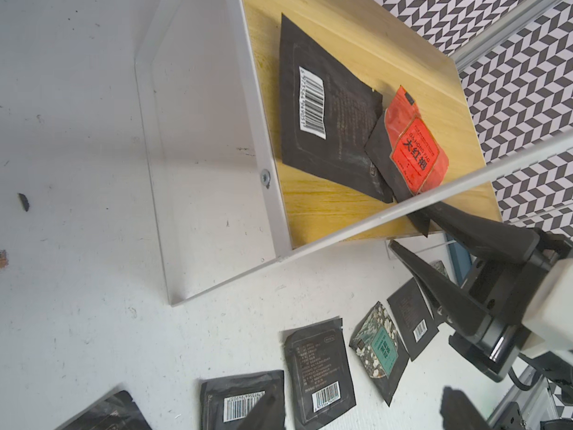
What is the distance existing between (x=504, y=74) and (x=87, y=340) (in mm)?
902

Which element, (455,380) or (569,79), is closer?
(455,380)

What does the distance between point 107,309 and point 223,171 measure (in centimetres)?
14.8

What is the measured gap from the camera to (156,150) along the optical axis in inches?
11.89

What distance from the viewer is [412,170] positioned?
8.58 inches

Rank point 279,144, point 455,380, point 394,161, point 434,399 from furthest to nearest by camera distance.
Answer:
point 455,380 → point 434,399 → point 394,161 → point 279,144

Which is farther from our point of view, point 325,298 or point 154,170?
point 325,298

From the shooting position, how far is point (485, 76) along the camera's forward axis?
72.3 centimetres

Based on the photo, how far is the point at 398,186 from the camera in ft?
0.67

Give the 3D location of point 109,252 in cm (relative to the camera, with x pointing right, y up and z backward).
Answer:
(-12.7, -2.7, -26.1)

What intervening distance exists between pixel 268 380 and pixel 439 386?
0.30 meters

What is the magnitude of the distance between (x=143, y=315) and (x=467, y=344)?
0.779ft

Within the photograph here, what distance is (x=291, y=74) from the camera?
6.73 inches

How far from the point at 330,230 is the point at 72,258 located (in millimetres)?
189

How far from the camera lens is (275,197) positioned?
0.16 m

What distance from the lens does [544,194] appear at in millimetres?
633

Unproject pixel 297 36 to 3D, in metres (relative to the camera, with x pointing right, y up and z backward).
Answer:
(0.009, 0.096, -0.182)

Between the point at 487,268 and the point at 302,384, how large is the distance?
0.683 feet

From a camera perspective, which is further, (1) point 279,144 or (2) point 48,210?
(2) point 48,210

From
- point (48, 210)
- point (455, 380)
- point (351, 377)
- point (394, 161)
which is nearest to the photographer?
point (394, 161)

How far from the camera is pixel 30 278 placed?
0.23 meters

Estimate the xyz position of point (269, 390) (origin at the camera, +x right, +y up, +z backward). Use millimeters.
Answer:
(-12, -151, -293)

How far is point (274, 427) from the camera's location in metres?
0.08
